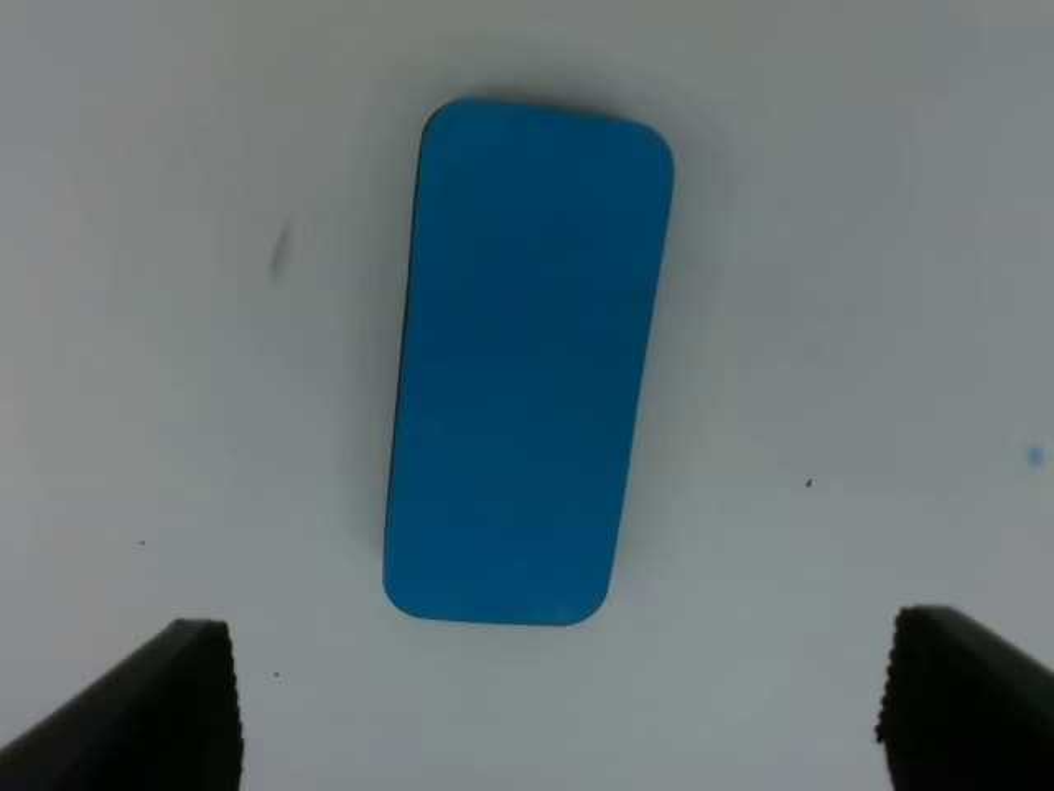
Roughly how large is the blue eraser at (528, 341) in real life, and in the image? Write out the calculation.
Actual size ≈ 10.5 cm
Edge pixels: (502, 624), (551, 109)
Apparent size = √((551 − 502)² + (624 − 109)²) = 517 px
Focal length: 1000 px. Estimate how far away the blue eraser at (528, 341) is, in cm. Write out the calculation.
Distance from the camera = focal length × actual size / apparent size = 1000 × 10.5 / 517 = 20.3 cm
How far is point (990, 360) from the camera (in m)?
0.226
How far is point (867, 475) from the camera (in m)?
0.230
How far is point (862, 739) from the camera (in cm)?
24.9
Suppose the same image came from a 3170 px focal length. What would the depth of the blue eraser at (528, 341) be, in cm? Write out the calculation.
Distance from the camera = focal length × actual size / apparent size = 3170 × 10.5 / 517 = 64.4 cm
